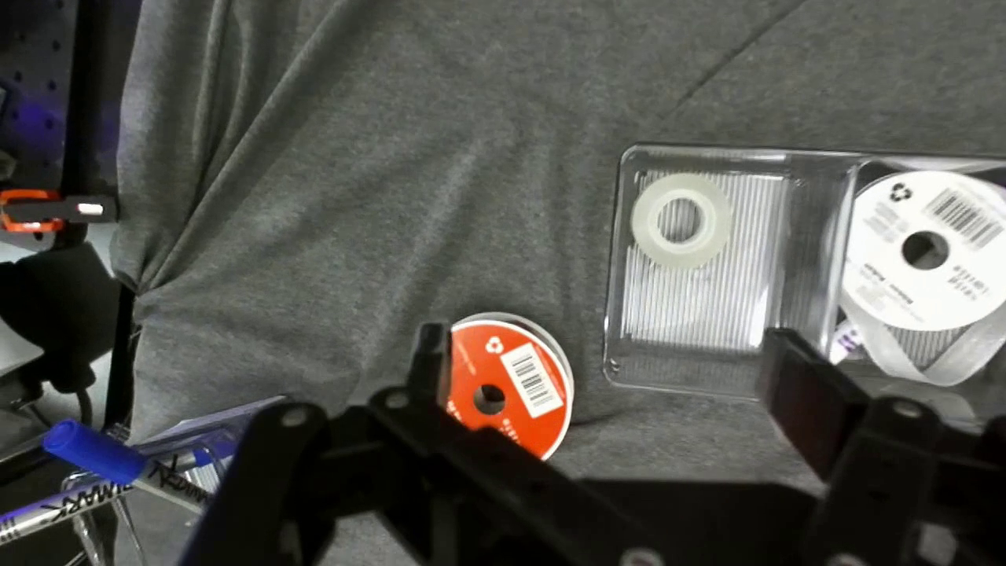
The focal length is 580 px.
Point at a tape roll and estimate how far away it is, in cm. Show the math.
Position in the image: (681, 256)
Edge pixels: (630, 220), (732, 220)
Apparent size = 732 - 630 = 102 px
True size ≈ 5.9 cm
Distance = focal length × true size / apparent size = 580 × 5.9 / 102 = 33.5 cm
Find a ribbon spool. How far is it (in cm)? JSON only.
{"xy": [905, 291], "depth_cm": 32.3}
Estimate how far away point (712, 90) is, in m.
0.331
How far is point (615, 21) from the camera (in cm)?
33.2
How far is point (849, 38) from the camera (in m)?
0.318
